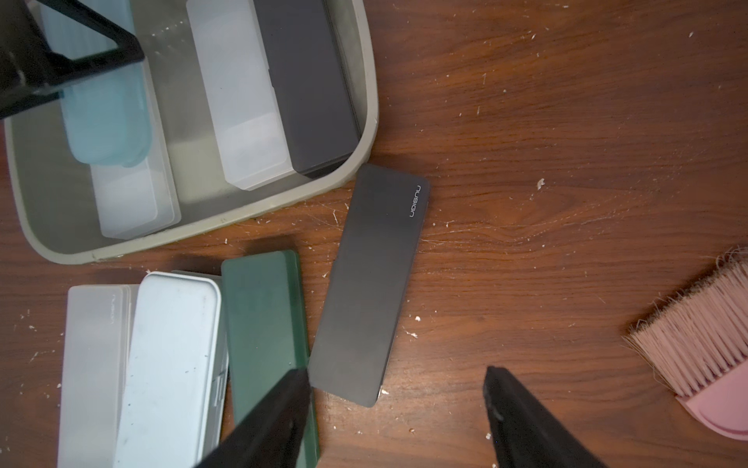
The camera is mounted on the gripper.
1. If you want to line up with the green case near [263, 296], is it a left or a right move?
Left
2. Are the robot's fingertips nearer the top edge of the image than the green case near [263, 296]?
No
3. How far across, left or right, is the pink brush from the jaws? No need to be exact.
Right 25 cm
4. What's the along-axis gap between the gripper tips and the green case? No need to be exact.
14 cm
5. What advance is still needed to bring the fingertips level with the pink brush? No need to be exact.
10 cm
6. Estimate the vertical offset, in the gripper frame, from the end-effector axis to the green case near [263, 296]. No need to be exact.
Down 7 cm
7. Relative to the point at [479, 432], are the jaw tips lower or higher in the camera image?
Higher
